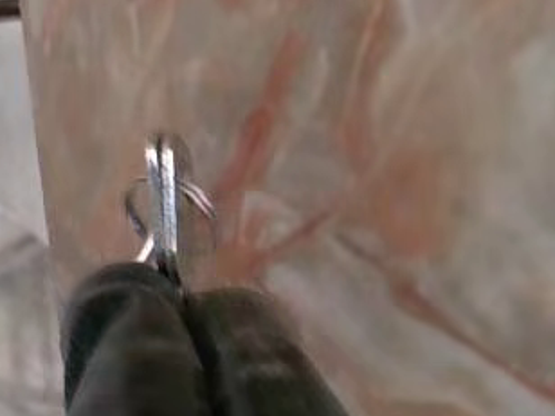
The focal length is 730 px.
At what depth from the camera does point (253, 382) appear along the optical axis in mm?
69

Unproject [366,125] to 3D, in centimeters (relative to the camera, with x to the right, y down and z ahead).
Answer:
(3.3, -3.2, 29.8)

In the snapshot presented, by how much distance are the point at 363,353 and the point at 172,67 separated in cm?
19.2

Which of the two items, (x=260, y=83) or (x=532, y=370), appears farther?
(x=260, y=83)

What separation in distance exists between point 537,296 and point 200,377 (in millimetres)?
198

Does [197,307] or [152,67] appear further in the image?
[152,67]

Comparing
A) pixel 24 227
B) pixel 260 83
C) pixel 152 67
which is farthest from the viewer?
pixel 24 227

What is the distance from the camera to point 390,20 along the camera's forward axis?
0.286 m

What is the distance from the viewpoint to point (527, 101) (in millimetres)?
247

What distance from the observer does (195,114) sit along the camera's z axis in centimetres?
38.6

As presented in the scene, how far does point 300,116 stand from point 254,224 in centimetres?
5.9

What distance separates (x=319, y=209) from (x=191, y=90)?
111 mm

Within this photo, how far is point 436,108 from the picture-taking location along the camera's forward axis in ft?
0.895

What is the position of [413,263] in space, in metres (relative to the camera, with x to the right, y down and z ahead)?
(0.050, 0.021, 0.284)

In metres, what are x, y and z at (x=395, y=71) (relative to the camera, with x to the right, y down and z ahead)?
(0.042, -0.051, 0.285)

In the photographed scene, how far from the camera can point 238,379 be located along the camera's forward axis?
7.0 centimetres

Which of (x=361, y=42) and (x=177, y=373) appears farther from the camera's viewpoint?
(x=361, y=42)

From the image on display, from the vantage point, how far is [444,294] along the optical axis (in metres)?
0.274

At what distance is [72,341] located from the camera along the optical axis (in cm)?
8.1

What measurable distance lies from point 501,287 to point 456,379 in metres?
0.039

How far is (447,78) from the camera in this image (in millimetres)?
268

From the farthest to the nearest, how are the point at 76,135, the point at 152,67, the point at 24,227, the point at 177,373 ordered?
the point at 24,227, the point at 76,135, the point at 152,67, the point at 177,373

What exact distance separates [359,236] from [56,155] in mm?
305
